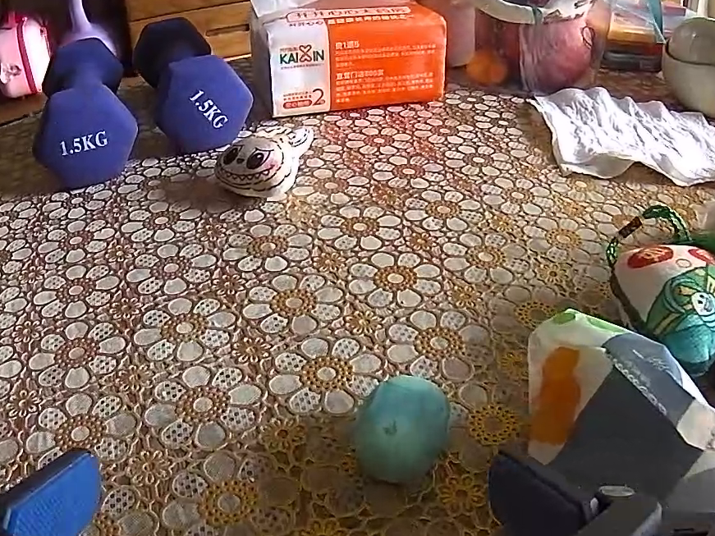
Operator: If an editor dragged the two together until they overlapped, respecting occlusion by depth, which of the tissue pack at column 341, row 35 or the teal ball would stay fully visible?
Robot: the teal ball
Operator: Scanning this photo from bottom to top, which of the teal ball or the tissue pack do you reach last?
Robot: the tissue pack
Operator: If the true camera distance of the tissue pack were mistakenly recorded as the distance of the teal ball, would the recorded value for the teal ball be too high or too low?
Robot: too high
